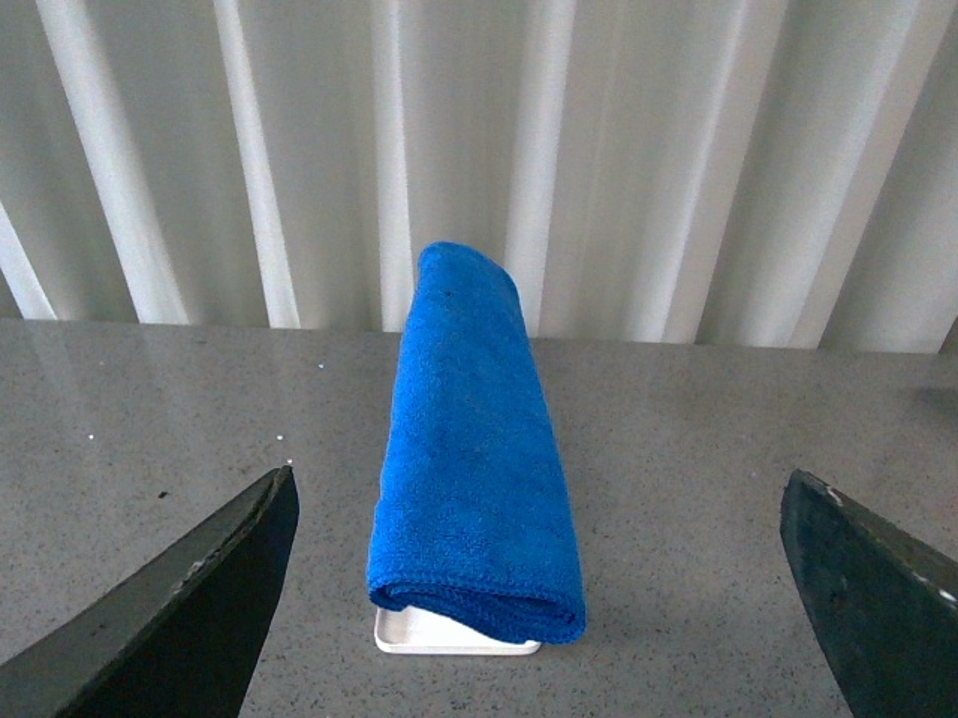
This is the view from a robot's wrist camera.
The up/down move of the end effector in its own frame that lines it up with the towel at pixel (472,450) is 13cm down.
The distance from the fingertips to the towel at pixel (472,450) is 23cm.
